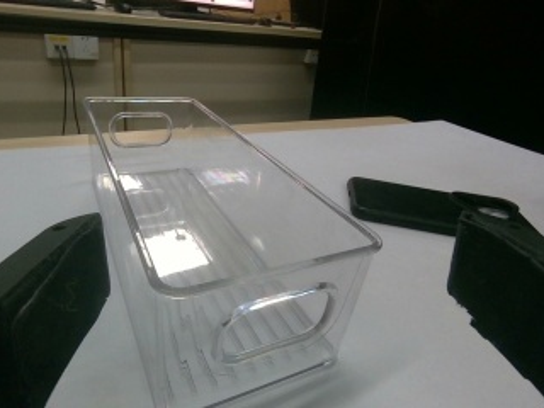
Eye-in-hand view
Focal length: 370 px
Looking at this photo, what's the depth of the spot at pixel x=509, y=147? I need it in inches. 24.4
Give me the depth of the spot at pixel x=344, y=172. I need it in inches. 17.0
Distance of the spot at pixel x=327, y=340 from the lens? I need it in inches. 7.1
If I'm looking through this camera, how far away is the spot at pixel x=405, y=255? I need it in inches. 11.6
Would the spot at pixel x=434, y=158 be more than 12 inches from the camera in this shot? yes
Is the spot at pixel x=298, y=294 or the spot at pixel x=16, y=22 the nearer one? spot at pixel x=298, y=294
